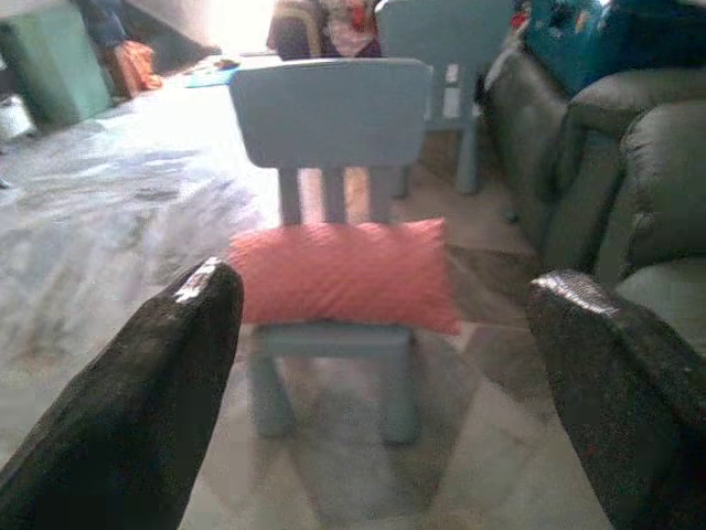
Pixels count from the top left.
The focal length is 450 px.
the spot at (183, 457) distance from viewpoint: 7 cm
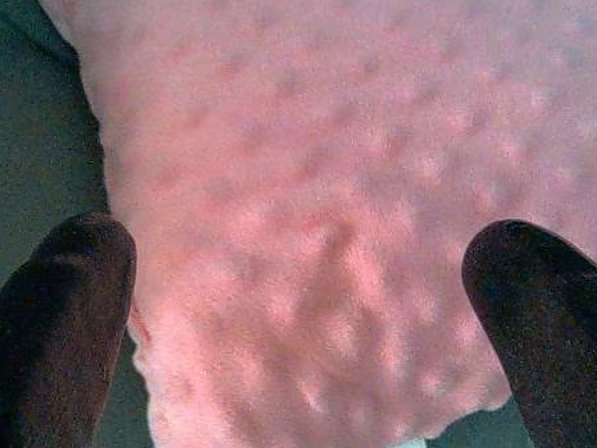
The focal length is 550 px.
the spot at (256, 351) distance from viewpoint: 15 cm
